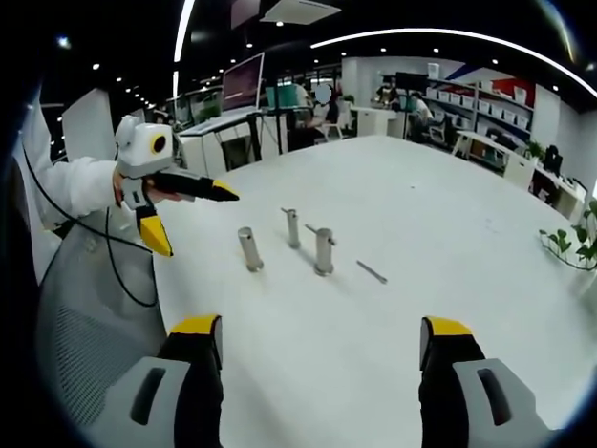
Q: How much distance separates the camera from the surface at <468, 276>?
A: 219 mm.
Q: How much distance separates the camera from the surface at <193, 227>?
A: 389 mm.
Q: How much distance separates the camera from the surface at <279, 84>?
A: 1665 mm.
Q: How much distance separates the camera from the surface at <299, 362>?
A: 171 mm.
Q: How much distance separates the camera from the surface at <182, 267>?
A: 294 mm.
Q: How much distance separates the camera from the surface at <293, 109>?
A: 1779 mm.
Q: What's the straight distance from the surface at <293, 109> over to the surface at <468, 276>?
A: 2004 mm.
